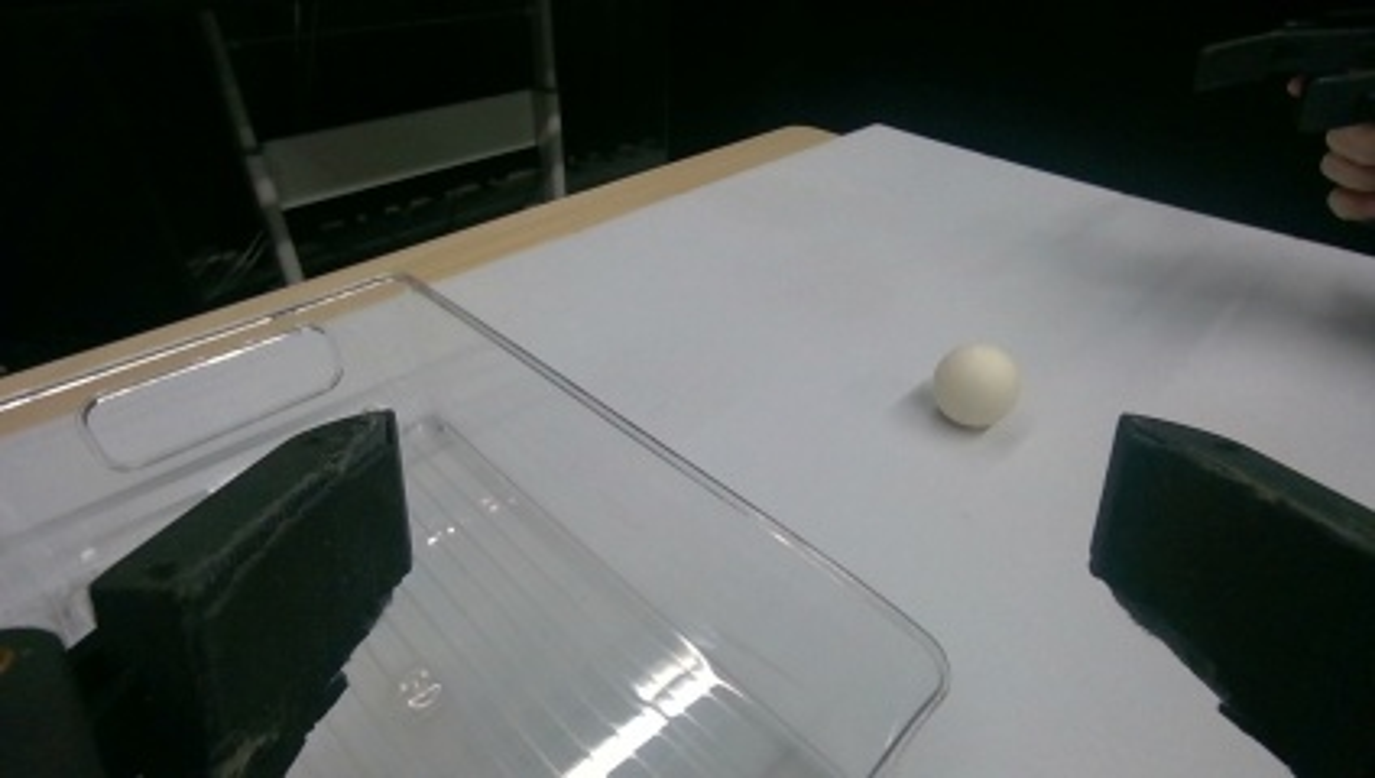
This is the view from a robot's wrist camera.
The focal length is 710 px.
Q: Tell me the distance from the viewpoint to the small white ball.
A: 33 cm.
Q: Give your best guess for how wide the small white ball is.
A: 4 cm.
